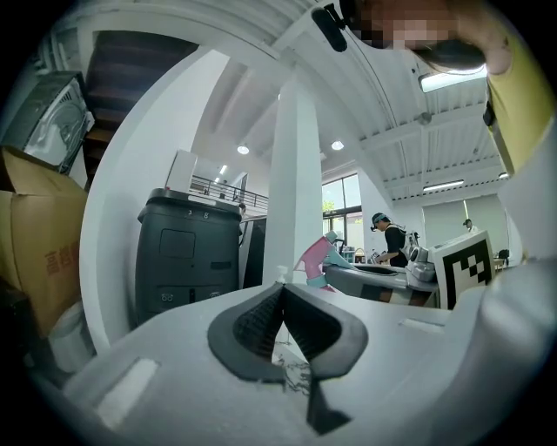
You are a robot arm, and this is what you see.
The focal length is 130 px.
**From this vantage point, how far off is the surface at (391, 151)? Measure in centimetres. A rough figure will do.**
around 189 centimetres

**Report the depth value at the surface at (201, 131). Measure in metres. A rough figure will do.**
around 4.30 metres

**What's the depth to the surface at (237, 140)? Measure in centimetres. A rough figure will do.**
around 523 centimetres

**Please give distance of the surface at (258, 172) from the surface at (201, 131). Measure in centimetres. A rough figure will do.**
around 324 centimetres

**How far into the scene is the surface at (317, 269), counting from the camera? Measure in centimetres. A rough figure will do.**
around 18 centimetres

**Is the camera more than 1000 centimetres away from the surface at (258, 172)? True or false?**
false

